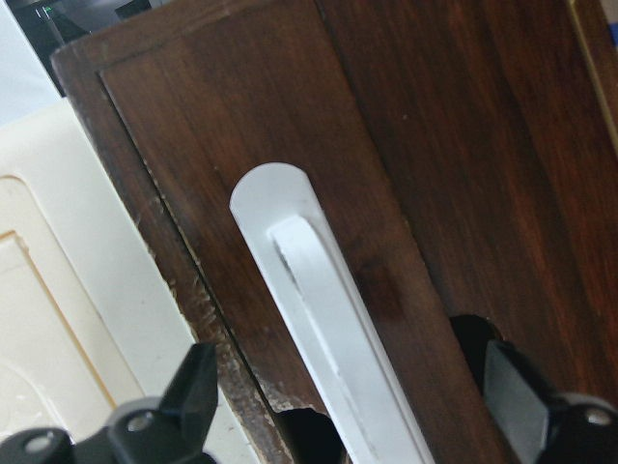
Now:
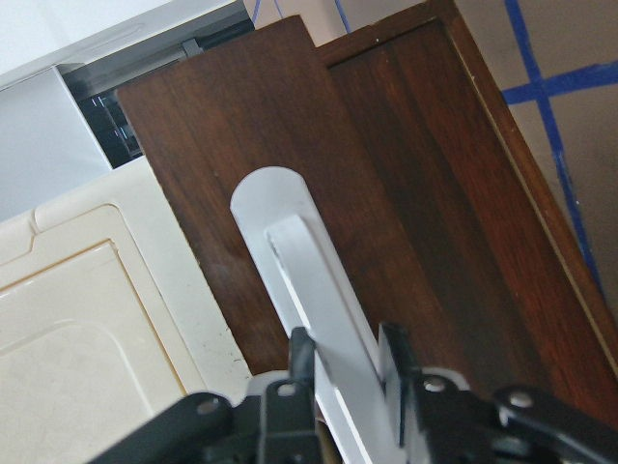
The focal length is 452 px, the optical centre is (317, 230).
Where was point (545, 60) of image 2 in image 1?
out of view
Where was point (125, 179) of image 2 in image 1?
[34, 136]
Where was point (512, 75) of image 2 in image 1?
out of view
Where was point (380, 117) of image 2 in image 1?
[438, 54]
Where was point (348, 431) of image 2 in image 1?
out of view
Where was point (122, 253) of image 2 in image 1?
[35, 255]
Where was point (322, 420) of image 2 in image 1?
out of view
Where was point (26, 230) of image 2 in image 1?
out of view
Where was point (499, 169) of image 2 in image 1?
[594, 141]
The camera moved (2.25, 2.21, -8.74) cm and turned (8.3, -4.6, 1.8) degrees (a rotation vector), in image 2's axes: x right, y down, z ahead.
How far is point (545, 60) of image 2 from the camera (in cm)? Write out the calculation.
Same point in image 1: out of view, so can't triangulate
Estimated depth ≈ 23.2 cm
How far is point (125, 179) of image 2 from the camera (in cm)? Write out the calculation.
Same point in image 1: (34, 136)
Lens distortion: small
Without the rotation = (34, 136) rotated by (-8.3, 4.6, -1.8) degrees = (85, 213)
Disparity in x = 85 − 125 = -40 px
Pixels from centre = 85 − 317 = -232 px
Depth = (focal length × move right − pixels from centre × move ahead) ÷ disparity = (452 × 2.25 − (-232) × (-8.74)) ÷ (-40) = (1017 − 2027.68) ÷ (-40) = -1010.68 ÷ (-40) = 25.3 cm
